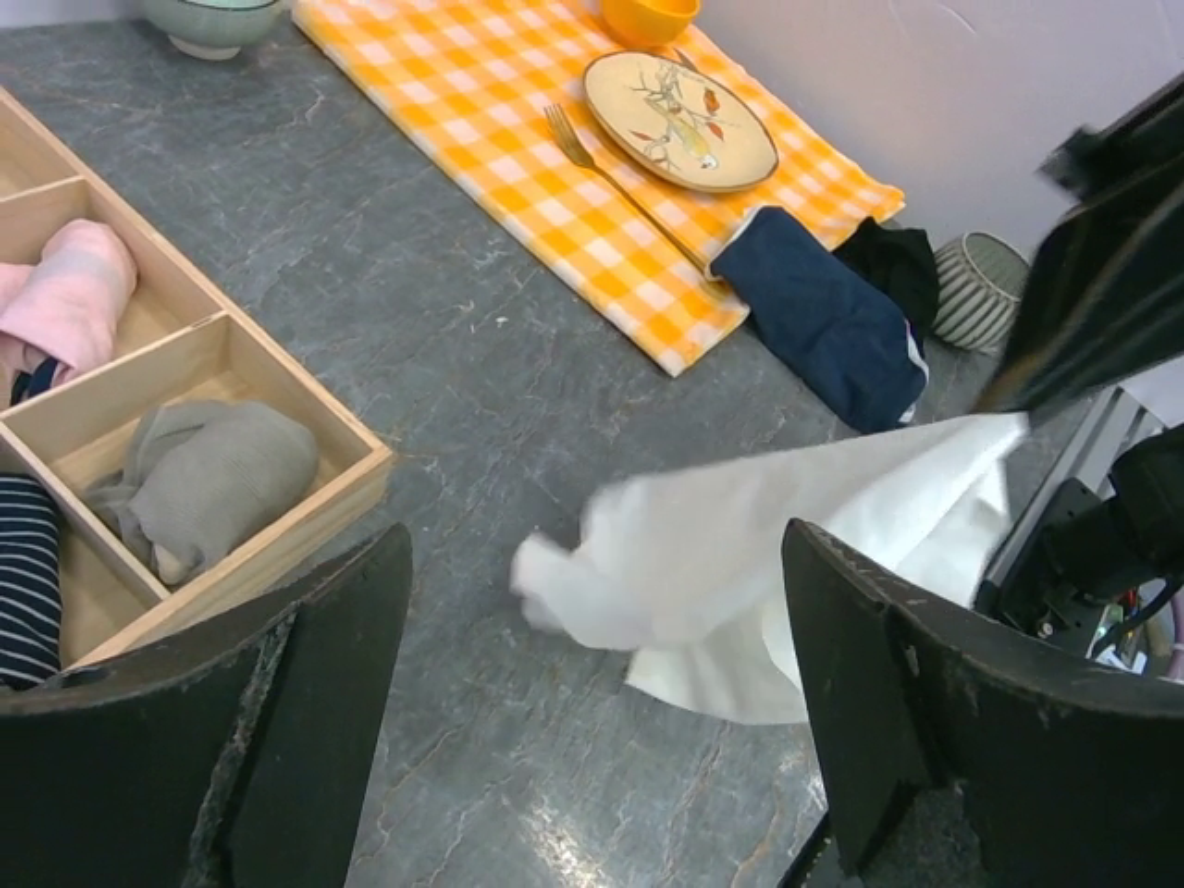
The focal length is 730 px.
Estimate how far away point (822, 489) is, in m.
0.235
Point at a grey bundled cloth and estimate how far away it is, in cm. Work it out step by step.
Location: (215, 470)
Edges: (128, 545), (273, 410)
Span in pixels = √((273 − 128)² + (545 − 410)²) = 198 px
Actual span ≈ 8.2 cm
Distance = focal length × actual span ÷ span in pixels = 730 × 8.2 ÷ 198 = 30.2 cm
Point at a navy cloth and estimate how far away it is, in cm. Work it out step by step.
Location: (837, 332)
Edges: (740, 234), (911, 405)
Span in pixels = √((911 − 740)² + (405 − 234)²) = 242 px
Actual span ≈ 19.1 cm
Distance = focal length × actual span ÷ span in pixels = 730 × 19.1 ÷ 242 = 57.6 cm
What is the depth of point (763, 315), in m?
0.565
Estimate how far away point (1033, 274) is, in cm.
25.1
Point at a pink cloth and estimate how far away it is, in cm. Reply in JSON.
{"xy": [60, 315], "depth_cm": 32.9}
